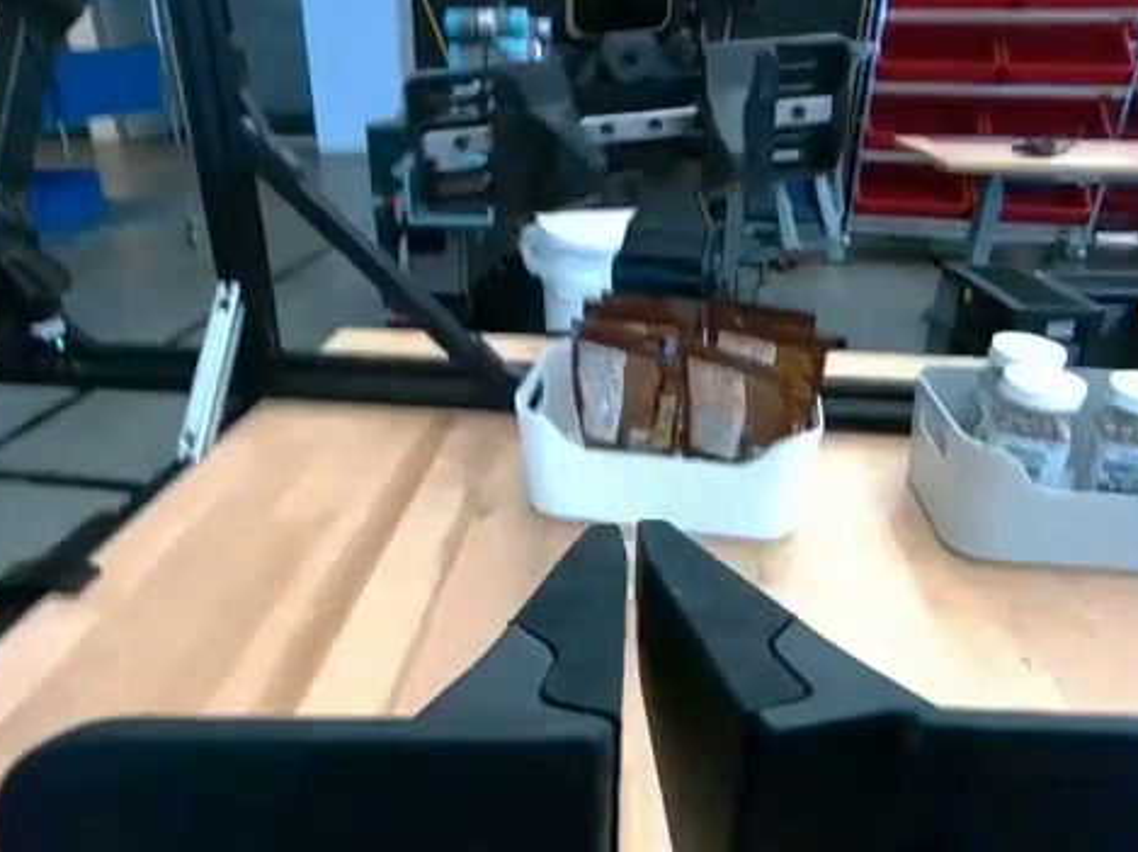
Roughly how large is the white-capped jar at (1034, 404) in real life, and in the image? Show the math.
Real size ≈ 6.4 cm
Edges: (1023, 467), (1042, 367)
Apparent size = √((1042 − 1023)² + (467 − 367)²) = 102 px
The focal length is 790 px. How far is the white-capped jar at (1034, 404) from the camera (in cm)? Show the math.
Distance = focal length × real size / apparent size = 790 × 6.4 / 102 = 49.6 cm
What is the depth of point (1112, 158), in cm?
280.0
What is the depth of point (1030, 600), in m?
0.453
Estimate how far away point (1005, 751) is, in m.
0.035
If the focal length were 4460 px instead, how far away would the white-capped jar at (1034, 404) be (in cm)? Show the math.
Distance = focal length × real size / apparent size = 4460 × 6.4 / 102 = 279.8 cm
